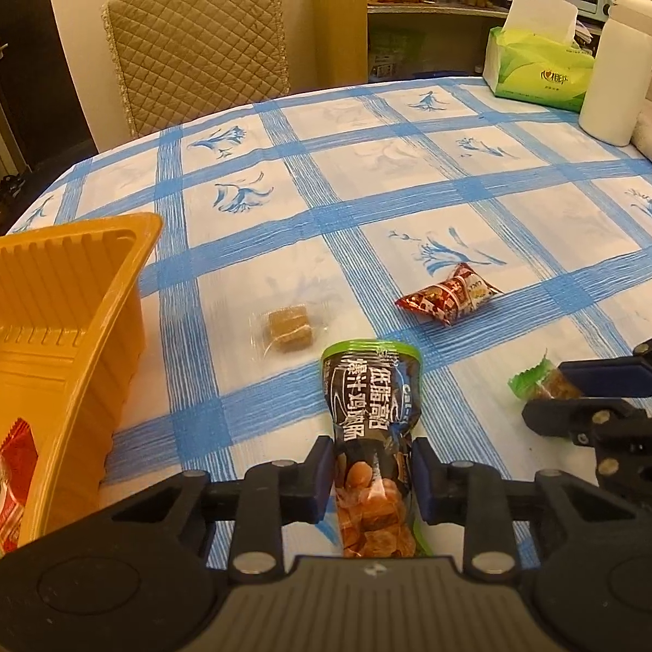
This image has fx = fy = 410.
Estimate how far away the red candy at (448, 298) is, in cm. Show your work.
Real span ~ 2.1 cm
Opposite edges: (439, 282), (460, 318)
Span in the image = sqrt((460 - 439)**2 + (318 - 282)**2) = 42 px
Depth = focal length * real span / span in the image = 410 * 2.1 / 42 = 20.5 cm
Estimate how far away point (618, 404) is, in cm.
12.9
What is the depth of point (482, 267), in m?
0.238
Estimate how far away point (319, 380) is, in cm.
19.3
